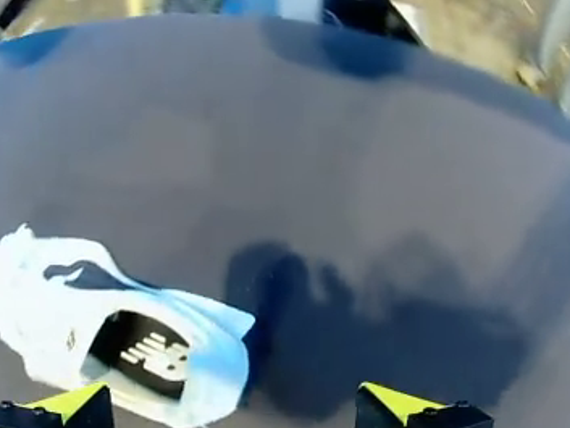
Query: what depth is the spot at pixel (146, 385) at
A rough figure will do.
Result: 21 cm
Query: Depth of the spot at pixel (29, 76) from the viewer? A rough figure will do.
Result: 35 cm
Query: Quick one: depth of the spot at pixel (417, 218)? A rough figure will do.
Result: 29 cm
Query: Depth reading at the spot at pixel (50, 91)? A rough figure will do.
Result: 33 cm
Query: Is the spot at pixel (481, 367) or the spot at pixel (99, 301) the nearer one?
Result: the spot at pixel (99, 301)
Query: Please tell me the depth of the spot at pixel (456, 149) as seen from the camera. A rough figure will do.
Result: 30 cm
